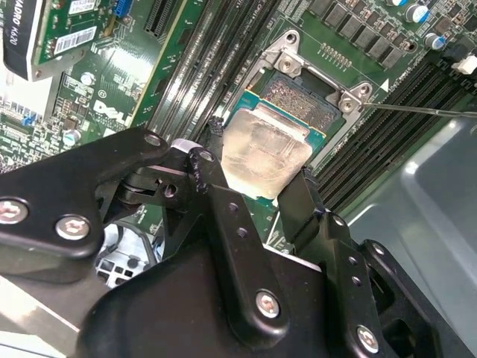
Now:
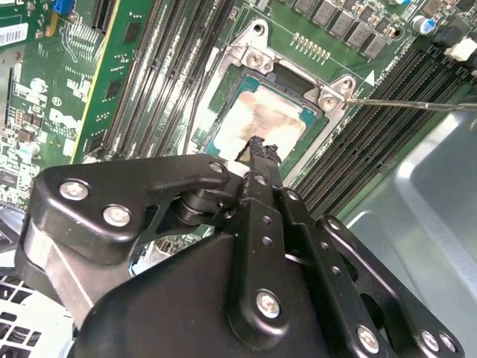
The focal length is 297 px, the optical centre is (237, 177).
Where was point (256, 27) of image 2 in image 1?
[289, 36]
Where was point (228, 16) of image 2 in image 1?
[266, 25]
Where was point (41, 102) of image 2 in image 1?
[88, 94]
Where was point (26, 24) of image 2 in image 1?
[95, 27]
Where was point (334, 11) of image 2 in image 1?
[358, 26]
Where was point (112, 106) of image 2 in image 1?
[155, 100]
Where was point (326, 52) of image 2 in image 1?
[348, 61]
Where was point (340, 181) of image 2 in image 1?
[352, 176]
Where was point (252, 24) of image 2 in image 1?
[285, 33]
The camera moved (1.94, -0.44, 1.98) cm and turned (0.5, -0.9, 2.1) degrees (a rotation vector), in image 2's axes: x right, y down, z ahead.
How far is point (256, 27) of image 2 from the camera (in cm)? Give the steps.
In image 1: (289, 36)
Lens distortion: small
With the camera's turn undone = (289, 36) rotated by (-0.5, 0.9, -2.1) degrees = (288, 37)
Parallax in x = 288 - 256 = 32 px
Pixels from centre = 288 - 237 = 51 px
Depth = (focal length * move right - pixels from centre * move ahead) / parallax = (297 * 1.94 - 51 * 1.98) / 32 = (576.18 - 100.98) / 32 = 475.2 / 32 = 14.8 cm
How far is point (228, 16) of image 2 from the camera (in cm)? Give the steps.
In image 1: (266, 25)
Lens distortion: small
With the camera's turn undone = (266, 25) rotated by (-0.5, 0.9, -2.1) degrees = (265, 27)
Parallax in x = 265 - 228 = 37 px
Pixels from centre = 265 - 237 = 28 px
Depth = (focal length * move right - pixels from centre * move ahead) / parallax = (297 * 1.94 - 28 * 1.98) / 37 = (576.18 - 55.44) / 37 = 520.74 / 37 = 14.1 cm
